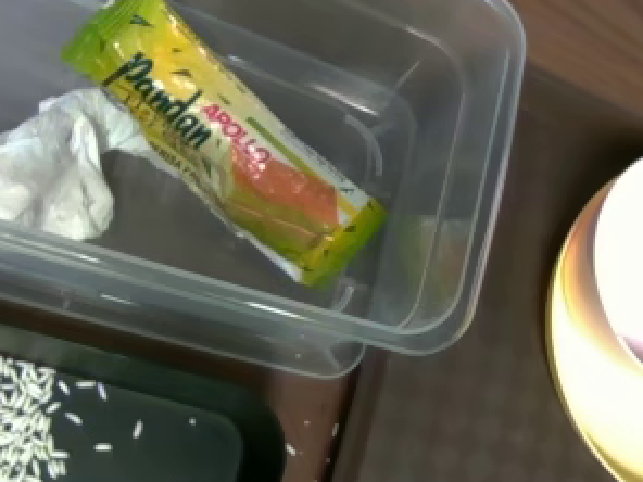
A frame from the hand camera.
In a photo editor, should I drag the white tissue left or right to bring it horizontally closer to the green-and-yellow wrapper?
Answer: right
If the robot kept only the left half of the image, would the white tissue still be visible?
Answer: yes
